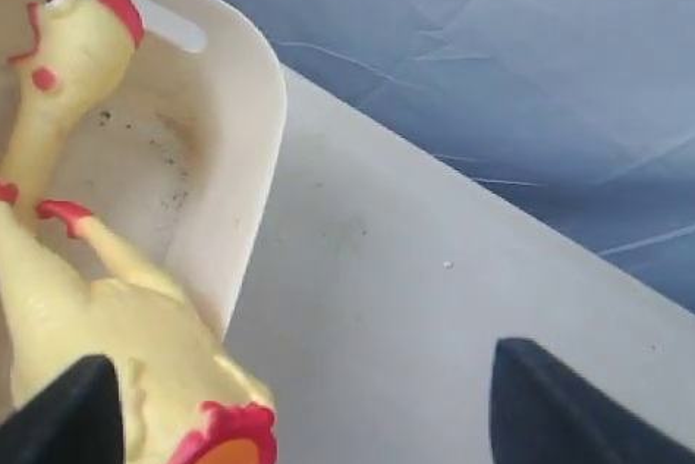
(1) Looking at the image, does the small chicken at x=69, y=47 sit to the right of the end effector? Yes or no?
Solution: No.
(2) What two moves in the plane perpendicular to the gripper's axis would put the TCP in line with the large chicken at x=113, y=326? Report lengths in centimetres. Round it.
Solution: 7 cm left; 7 cm down.
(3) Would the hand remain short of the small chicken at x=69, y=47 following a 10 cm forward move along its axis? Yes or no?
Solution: Yes.
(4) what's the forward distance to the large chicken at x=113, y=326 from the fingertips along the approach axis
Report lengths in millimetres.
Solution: 142 mm.
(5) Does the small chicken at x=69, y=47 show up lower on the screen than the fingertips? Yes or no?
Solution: No.
